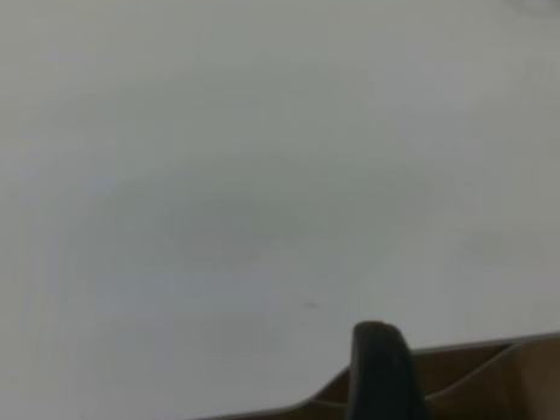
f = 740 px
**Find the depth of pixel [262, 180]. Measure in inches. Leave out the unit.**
18.8

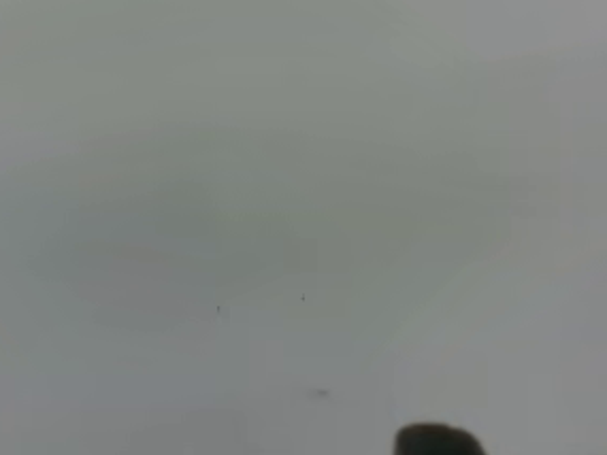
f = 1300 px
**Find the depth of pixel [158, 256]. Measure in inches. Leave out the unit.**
18.3

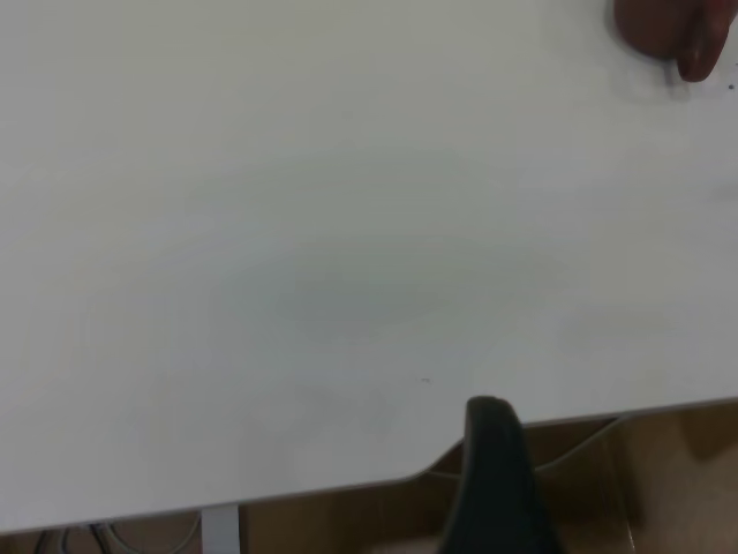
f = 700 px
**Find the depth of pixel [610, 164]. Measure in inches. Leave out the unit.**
19.8

